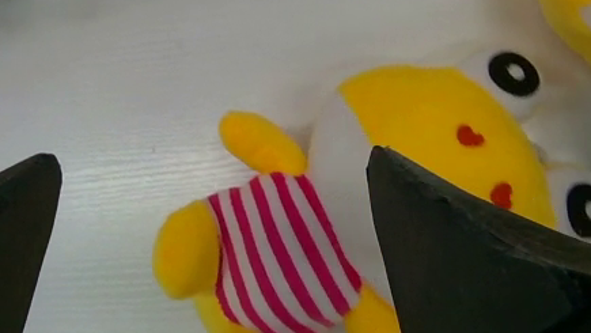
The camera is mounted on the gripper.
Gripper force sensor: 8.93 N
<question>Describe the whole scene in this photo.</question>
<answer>A yellow and white plush toy wearing a pink-and-white striped top lies on a pale surface, with big round eyes and small red hearts on its face. Two dark gripper fingers reach in from the left and right edges, and part of another yellow item shows in the top right corner.</answer>
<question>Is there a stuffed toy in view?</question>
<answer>Yes, a stuffed toy is in view.</answer>
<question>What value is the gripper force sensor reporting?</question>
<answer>The gripper force sensor is reporting 8.93 N.</answer>
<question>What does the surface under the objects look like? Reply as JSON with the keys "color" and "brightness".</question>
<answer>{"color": "white or pale grey", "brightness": "light"}</answer>
<question>left or right to line up w/ the pink-striped shirt seen at <269, 261>?</question>
<answer>right</answer>
